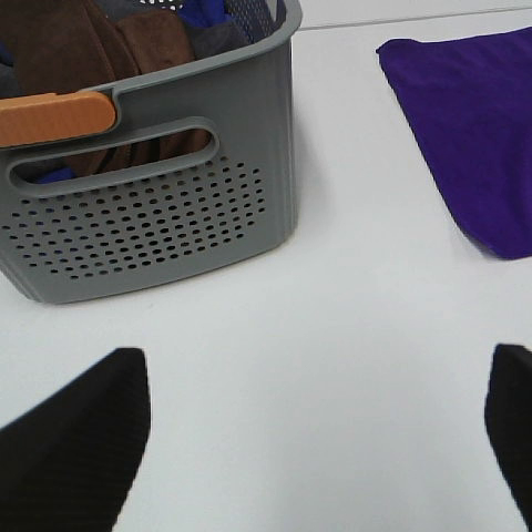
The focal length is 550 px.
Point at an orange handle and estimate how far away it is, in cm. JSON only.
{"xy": [38, 119], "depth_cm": 28.4}
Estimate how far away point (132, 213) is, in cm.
36.1
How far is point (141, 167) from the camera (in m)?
0.333
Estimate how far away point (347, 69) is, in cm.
63.6
